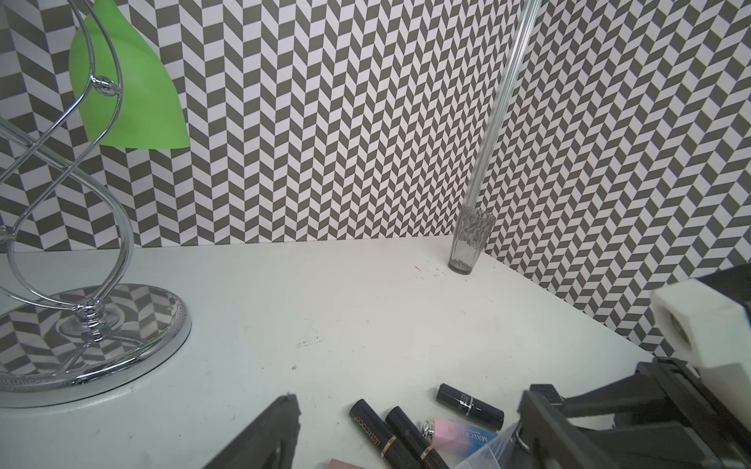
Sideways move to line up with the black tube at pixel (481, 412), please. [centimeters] right 9.1
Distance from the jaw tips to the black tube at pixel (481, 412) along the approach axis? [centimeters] 12.5
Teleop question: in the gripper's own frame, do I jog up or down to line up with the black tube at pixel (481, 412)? down
